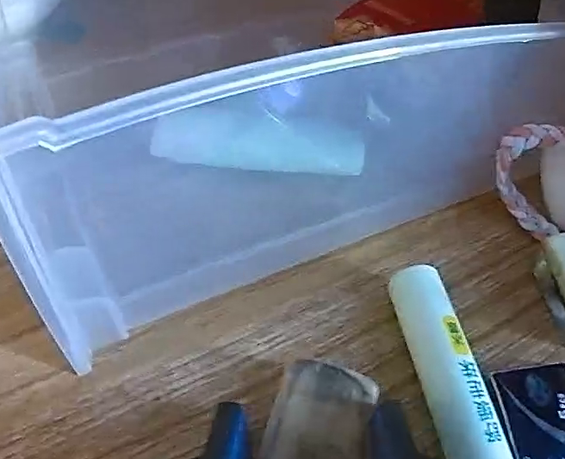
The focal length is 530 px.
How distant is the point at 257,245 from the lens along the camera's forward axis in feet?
0.463

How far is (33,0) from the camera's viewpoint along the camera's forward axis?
0.201 meters

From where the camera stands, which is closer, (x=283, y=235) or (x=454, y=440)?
(x=454, y=440)

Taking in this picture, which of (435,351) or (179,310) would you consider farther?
(179,310)

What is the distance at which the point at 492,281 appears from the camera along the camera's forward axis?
162mm

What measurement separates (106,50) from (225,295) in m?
0.146

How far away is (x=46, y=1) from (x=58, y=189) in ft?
0.538

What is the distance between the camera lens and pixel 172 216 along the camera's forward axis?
0.114 meters

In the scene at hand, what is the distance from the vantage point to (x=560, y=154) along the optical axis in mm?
158

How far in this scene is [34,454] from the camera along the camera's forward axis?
116mm

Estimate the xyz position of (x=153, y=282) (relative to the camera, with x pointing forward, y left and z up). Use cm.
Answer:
(12.9, 3.2, -1.3)

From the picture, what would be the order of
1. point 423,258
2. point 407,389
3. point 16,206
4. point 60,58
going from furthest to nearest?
point 60,58, point 423,258, point 407,389, point 16,206

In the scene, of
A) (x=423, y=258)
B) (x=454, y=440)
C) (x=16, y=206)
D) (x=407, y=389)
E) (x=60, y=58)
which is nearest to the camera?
(x=16, y=206)

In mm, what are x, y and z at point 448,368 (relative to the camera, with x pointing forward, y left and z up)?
(124, -41, -34)

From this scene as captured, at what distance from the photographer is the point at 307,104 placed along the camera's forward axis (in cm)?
10.8

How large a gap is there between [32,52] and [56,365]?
0.502 feet

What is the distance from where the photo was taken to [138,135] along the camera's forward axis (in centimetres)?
9.1

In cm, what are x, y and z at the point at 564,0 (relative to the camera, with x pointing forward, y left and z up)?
(21.3, -13.3, 11.5)

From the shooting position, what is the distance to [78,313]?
0.392 ft

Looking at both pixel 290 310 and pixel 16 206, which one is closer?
pixel 16 206

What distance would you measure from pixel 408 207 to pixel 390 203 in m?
0.010

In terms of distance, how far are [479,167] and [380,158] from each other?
2.05 inches

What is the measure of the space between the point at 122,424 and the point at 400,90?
0.349 feet
